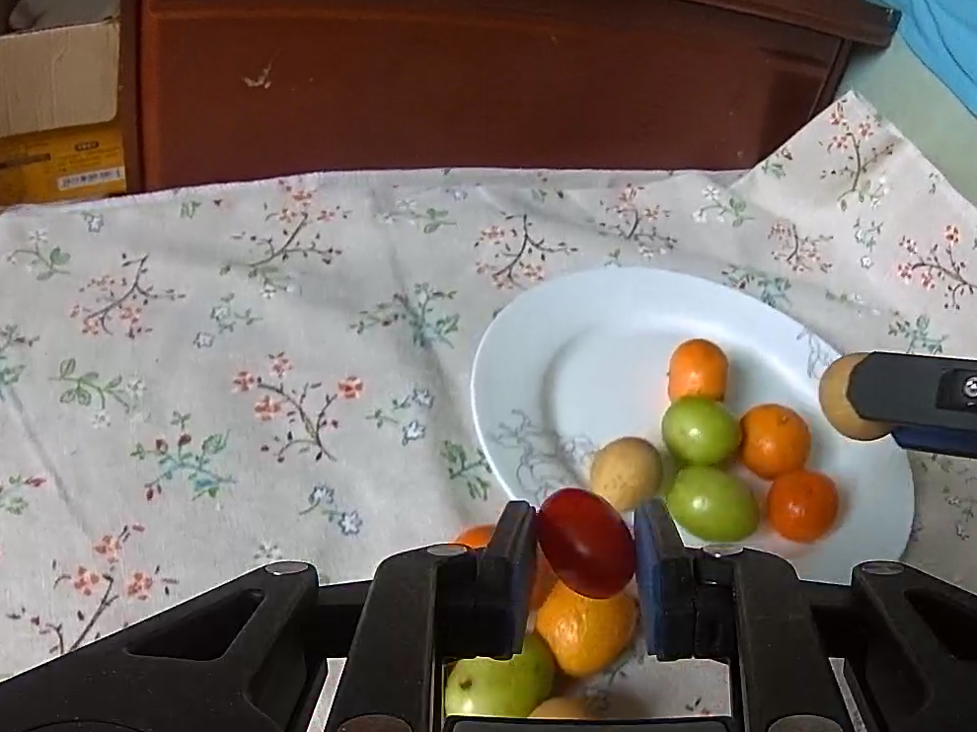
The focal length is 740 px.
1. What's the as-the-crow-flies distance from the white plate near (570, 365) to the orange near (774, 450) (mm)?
97 millimetres.
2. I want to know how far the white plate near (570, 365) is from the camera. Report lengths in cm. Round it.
33 centimetres.
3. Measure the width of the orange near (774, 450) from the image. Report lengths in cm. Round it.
3 centimetres.
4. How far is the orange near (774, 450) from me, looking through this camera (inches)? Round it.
12 inches.
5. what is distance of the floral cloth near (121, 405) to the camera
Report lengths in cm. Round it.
25 centimetres.
